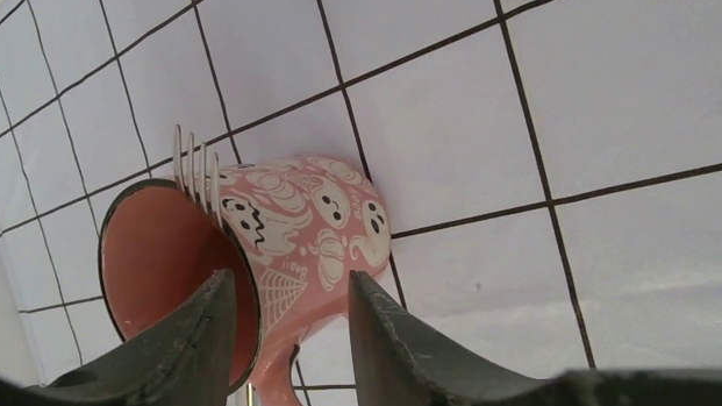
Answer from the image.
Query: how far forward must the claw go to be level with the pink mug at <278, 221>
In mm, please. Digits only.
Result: 36
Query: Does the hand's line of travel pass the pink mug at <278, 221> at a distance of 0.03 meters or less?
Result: Yes
